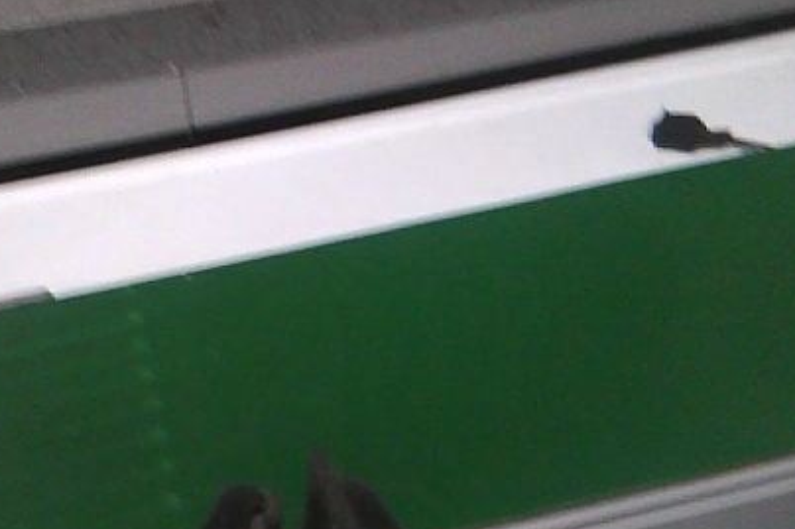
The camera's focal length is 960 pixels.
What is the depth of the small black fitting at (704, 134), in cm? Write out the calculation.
Physical span ≈ 6.6 cm
Edge pixels: (652, 129), (764, 141)
Apparent span = sqrt((764 - 652)^2 + (141 - 129)^2) = 113 px
Distance from the camera = focal length * physical span / apparent span = 960 * 6.6 / 113 = 56.1 cm
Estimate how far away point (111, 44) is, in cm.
52.1
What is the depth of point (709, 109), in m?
0.586
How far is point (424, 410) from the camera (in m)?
0.364
